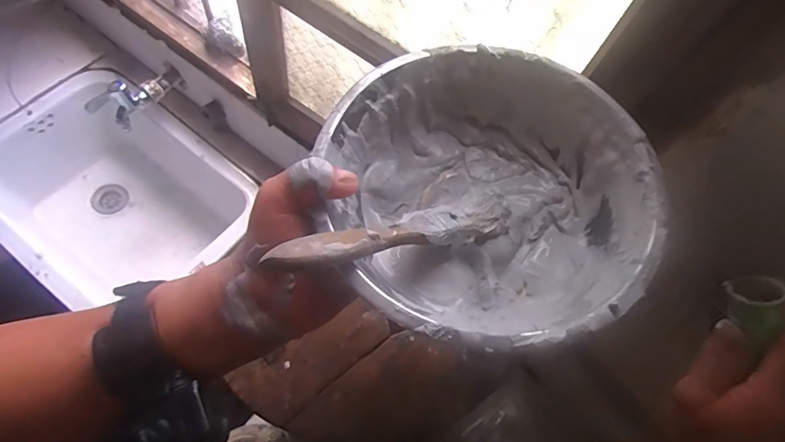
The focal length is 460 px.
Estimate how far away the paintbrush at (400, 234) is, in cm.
26.5
